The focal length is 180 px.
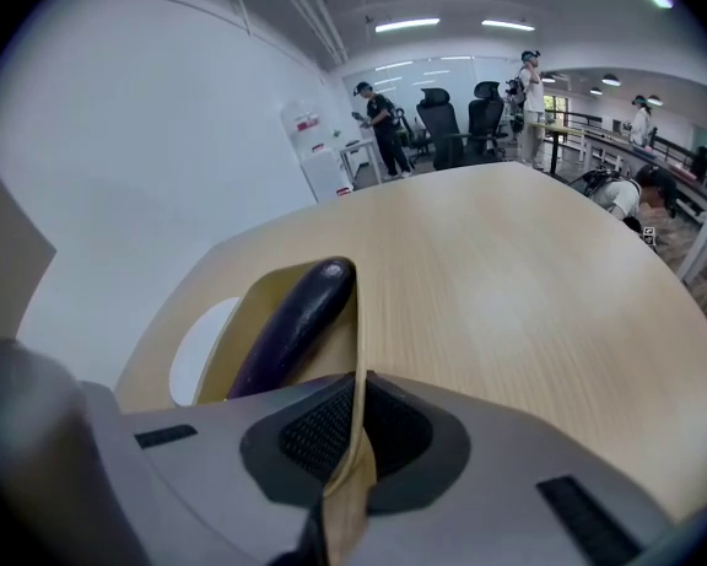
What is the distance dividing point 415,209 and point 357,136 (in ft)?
13.535

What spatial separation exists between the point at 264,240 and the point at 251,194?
61.0 centimetres

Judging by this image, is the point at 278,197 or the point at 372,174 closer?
the point at 278,197

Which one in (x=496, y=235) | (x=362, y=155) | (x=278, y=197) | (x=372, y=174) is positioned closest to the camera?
(x=496, y=235)

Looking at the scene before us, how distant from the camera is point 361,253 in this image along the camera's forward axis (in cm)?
22.9

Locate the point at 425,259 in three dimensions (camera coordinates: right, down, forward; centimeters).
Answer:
(7.4, -2.4, 18.2)

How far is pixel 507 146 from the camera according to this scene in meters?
2.537

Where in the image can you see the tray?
(244, 327)

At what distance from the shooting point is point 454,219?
21.5 centimetres

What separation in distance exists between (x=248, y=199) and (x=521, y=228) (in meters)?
1.001

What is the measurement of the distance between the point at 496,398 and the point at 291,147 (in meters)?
1.673

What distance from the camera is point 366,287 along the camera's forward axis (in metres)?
0.183

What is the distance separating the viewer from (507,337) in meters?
0.102

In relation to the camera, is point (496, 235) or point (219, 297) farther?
point (219, 297)

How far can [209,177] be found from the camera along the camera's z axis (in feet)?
1.884

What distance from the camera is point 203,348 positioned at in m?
0.191

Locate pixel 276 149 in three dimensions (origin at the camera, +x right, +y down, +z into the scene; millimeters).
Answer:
(-519, -882, 1022)

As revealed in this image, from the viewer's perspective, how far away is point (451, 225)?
0.209m
